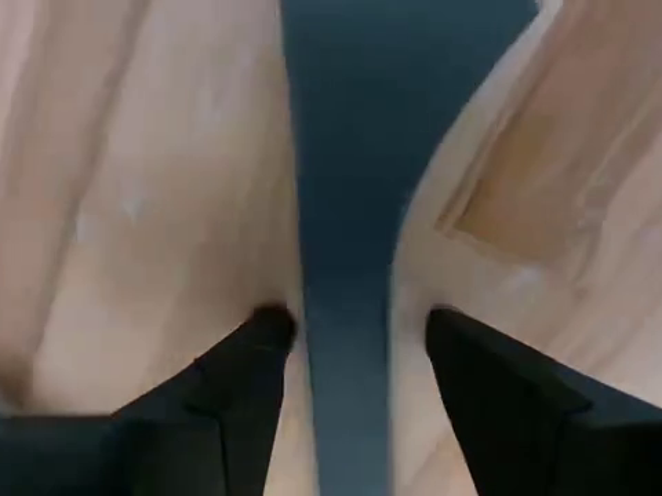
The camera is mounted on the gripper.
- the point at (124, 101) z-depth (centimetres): 8.3
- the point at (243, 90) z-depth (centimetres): 8.5
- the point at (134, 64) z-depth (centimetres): 8.1
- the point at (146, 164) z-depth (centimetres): 8.7
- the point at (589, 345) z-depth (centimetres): 11.5
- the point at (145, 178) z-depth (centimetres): 8.8
